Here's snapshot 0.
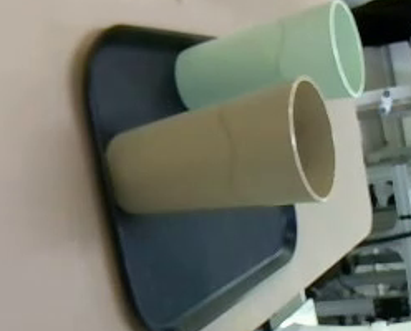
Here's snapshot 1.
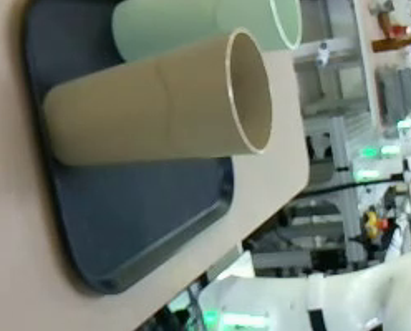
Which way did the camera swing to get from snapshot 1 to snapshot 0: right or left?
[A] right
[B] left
B
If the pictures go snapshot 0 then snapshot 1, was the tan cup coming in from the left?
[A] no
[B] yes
A
